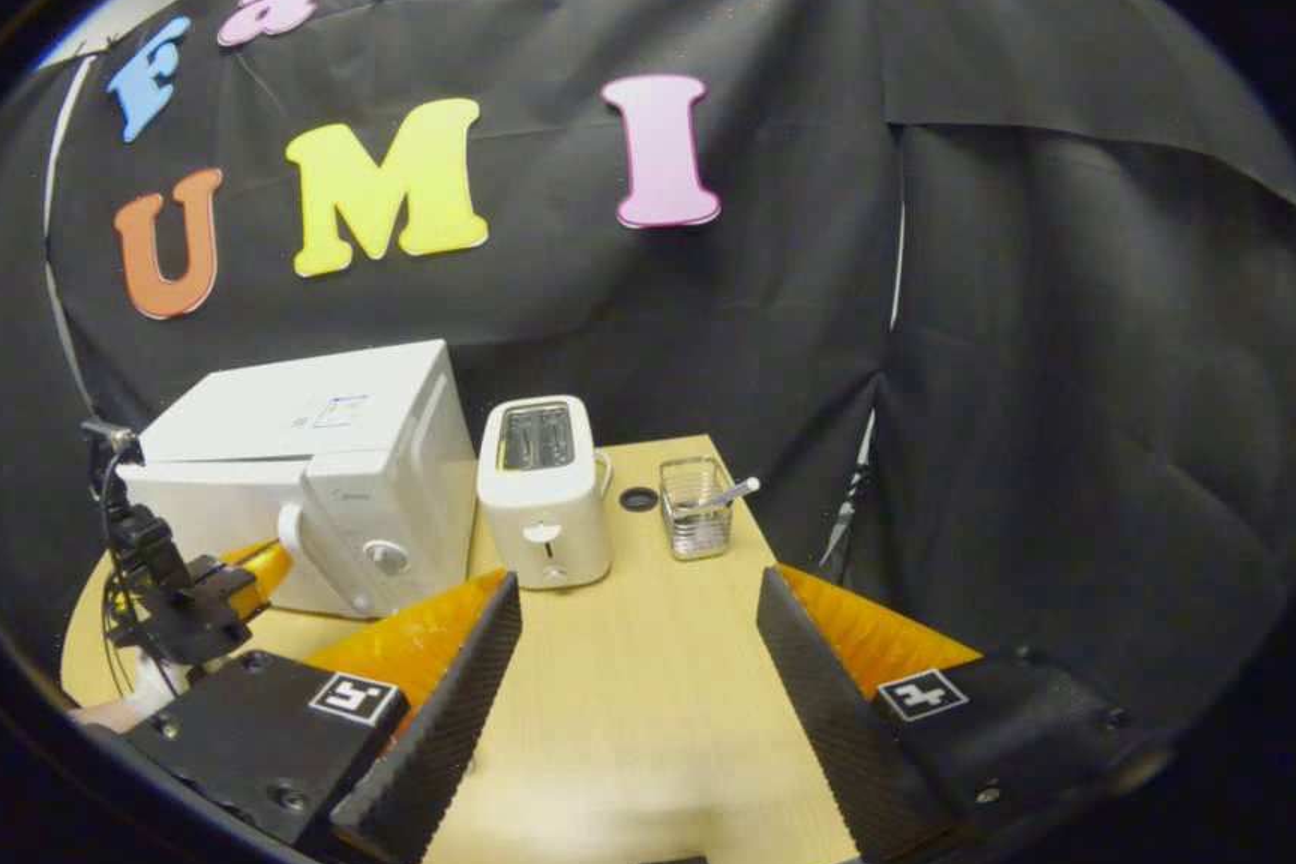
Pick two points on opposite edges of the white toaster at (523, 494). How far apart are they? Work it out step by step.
Physical size ≈ 12.5 cm
Endpoints: (478, 496), (605, 491)
Apparent size = √((605 − 478)² + (496 − 491)²) = 127 px
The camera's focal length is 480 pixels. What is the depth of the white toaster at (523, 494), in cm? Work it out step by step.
Depth = focal length × physical size / apparent size = 480 × 12.5 / 127 = 47.2 cm
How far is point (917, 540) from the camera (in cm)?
80.7
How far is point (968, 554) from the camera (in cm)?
65.6
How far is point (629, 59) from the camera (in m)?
0.610
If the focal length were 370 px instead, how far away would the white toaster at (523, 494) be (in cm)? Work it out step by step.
Depth = focal length × physical size / apparent size = 370 × 12.5 / 127 = 36.4 cm
